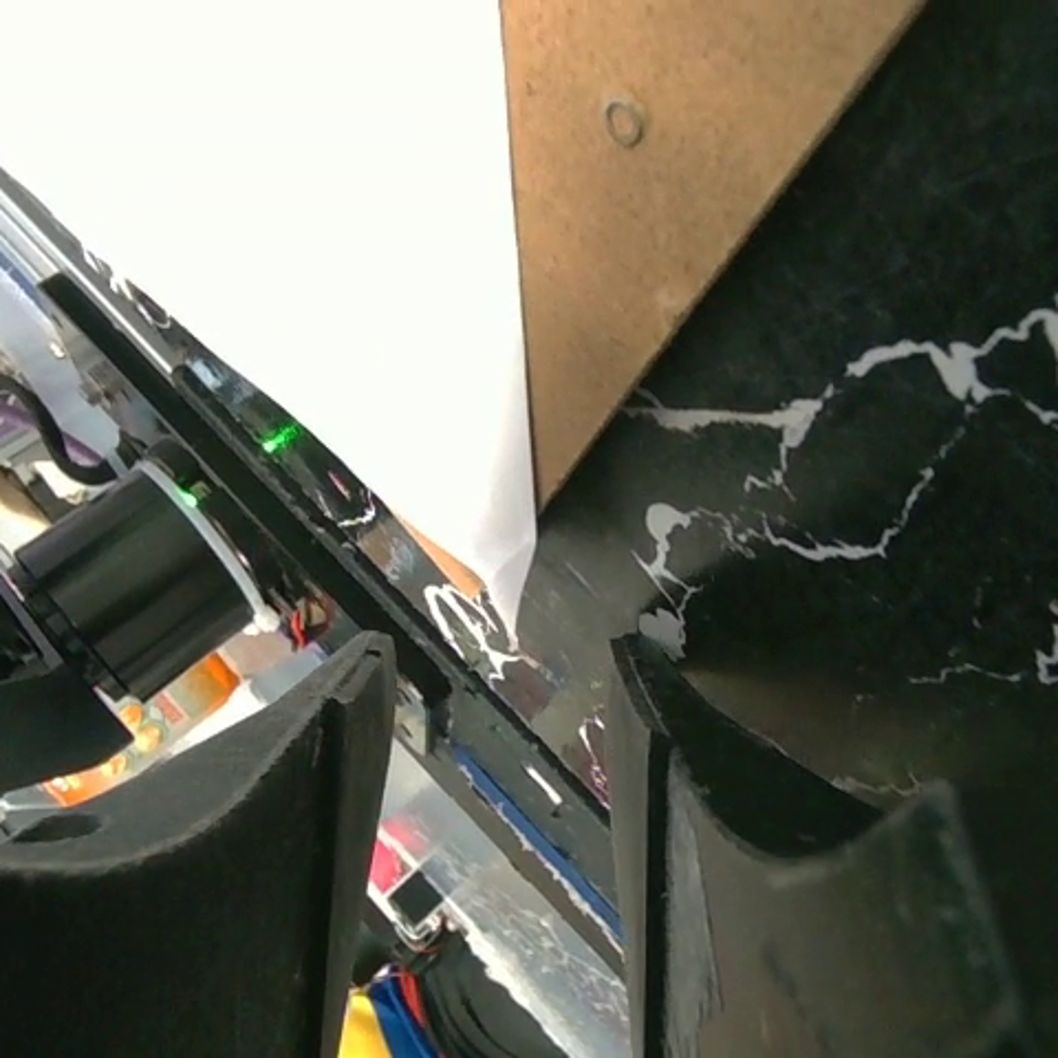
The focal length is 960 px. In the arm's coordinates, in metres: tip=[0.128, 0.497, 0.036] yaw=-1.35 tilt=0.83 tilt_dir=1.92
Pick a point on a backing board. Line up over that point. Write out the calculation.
Backing board: at (688, 155)
Going straight down, the gripper lands at: (567, 590)
Error right in the picture ~ 0.015 m
Error up in the picture ~ 0.089 m
Picture right, in the arm's axes = (cos(yaw), sin(yaw)) = (cos(-1.35), sin(-1.35)) = (0.219, -0.976)
Picture up, in the arm's axes = (-sin(yaw), cos(yaw)) = (0.976, 0.219)
Move = error right * picture right + error up * picture up = 0.015 * (0.219, -0.976) + 0.089 * (0.976, 0.219) = (0.090, 0.005) m
Target = tip + move = (0.128, 0.497) + (0.090, 0.005) = (0.218, 0.502) m
Length of the move = sqrt(0.090**2 + 0.005**2) = 0.090 m
Lined up before moving (within 0.02 m)? 0.090 >= 0.02, so no
